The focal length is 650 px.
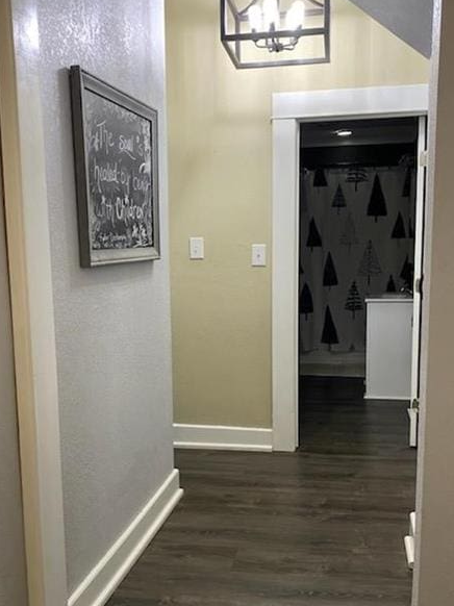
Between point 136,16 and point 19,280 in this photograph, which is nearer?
point 19,280

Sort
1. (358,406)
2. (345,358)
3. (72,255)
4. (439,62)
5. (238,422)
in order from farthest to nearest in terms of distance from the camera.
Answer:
(345,358) → (358,406) → (238,422) → (72,255) → (439,62)

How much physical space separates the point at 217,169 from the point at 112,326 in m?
1.63

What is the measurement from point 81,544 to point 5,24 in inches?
59.8

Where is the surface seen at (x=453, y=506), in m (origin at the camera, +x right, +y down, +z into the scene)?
(0.55, 0.49, 1.55)

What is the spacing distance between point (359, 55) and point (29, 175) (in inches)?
93.7

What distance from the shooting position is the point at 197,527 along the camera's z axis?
8.96ft

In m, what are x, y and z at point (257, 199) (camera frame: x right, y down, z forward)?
(0.17, -0.57, 3.64)

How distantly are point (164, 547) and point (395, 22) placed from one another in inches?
86.9

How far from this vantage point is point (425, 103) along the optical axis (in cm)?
343

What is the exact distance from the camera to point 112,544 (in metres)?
2.30

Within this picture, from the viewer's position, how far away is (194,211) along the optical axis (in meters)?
3.73

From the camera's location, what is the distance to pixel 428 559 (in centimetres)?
158

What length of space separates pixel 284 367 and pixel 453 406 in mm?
2170

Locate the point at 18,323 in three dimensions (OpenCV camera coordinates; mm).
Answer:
(-534, 52, 1641)

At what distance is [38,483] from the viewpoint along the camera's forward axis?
1.70 meters

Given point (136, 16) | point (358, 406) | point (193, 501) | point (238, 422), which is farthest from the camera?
point (358, 406)

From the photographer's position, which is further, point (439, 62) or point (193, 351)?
point (193, 351)

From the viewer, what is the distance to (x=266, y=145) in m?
3.60

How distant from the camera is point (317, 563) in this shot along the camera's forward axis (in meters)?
2.41

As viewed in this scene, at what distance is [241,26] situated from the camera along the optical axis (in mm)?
3220

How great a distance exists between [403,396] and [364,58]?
2526 millimetres

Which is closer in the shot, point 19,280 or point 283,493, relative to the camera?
point 19,280
